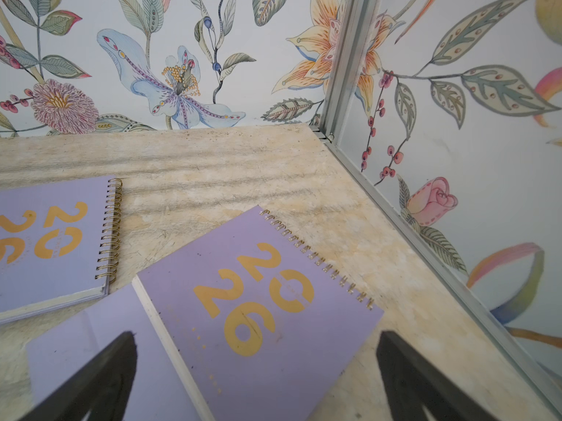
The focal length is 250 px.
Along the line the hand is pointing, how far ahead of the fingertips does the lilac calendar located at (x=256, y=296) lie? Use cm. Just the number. 8.7
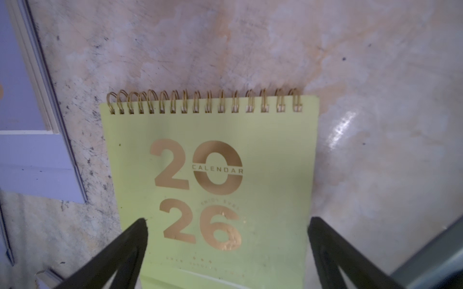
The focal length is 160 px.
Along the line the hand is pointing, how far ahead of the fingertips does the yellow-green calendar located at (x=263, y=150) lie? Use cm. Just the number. 2.2
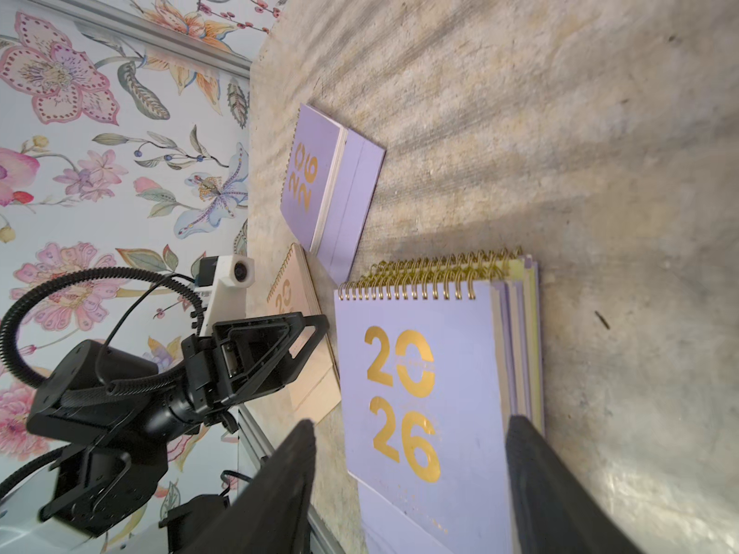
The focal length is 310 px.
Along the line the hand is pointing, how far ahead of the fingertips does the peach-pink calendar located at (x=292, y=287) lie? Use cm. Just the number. 31.8
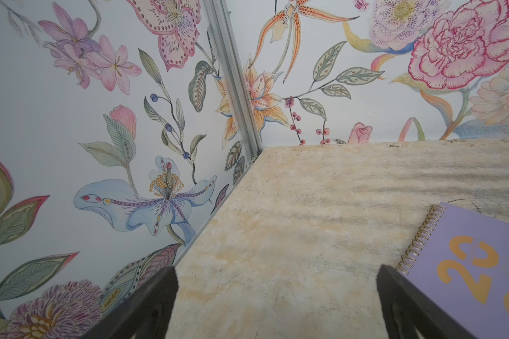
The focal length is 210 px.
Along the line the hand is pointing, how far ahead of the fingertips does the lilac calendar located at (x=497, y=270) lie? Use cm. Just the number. 6.4
